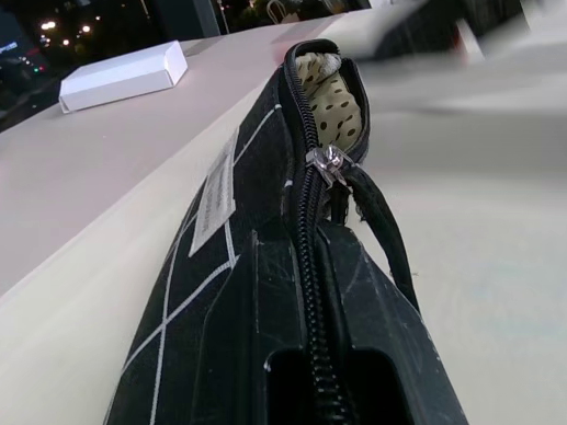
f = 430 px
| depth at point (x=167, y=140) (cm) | 39 |
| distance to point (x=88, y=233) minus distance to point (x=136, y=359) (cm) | 14 |
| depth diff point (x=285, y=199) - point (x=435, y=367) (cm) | 4 |
